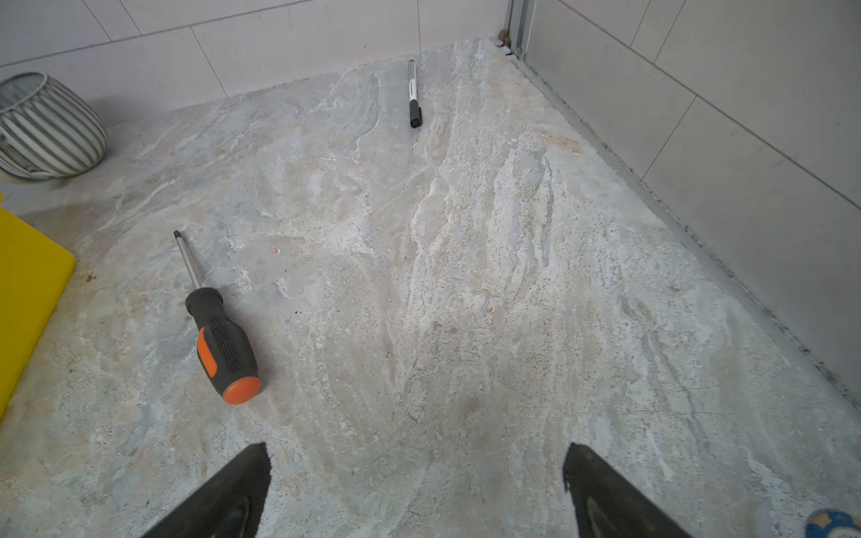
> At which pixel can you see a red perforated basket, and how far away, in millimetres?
can't see any red perforated basket
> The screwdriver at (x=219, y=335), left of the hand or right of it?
left
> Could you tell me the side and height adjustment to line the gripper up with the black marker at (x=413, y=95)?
left: 3 millimetres, up: 111 millimetres
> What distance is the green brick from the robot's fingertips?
not found
